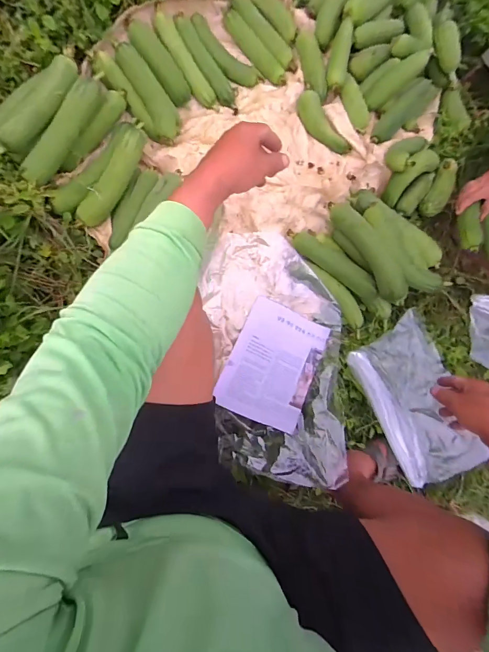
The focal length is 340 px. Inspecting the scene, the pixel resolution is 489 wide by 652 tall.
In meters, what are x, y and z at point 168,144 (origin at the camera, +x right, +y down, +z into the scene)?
(-0.185, -0.444, 0.836)

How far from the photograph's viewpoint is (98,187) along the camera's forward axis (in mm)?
756

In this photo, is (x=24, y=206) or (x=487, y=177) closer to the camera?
(x=24, y=206)

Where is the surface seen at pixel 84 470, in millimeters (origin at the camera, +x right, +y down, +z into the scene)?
(-106, 96, 226)

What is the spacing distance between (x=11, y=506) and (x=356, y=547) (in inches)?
17.73

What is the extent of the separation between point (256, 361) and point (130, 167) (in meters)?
0.526

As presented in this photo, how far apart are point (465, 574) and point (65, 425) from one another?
0.470 metres

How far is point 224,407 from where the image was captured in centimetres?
77.3

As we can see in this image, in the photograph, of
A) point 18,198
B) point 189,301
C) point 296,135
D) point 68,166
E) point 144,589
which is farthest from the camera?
point 296,135

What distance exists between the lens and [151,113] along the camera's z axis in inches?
31.49

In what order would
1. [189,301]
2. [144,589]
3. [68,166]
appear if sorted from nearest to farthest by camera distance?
[144,589] < [189,301] < [68,166]

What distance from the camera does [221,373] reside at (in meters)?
0.790

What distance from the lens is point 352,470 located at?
77.6cm

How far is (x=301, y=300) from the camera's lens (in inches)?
32.55

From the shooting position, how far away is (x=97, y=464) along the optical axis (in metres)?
0.237

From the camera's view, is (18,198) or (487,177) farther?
(487,177)

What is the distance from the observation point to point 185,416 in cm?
50.1

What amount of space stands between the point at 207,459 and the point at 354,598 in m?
0.256

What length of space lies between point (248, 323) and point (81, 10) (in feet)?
2.441

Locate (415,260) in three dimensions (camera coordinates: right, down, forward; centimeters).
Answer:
(40.8, -15.5, 81.3)

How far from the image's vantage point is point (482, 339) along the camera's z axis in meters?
0.877

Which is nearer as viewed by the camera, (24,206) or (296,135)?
(24,206)

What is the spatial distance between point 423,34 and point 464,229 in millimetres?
529
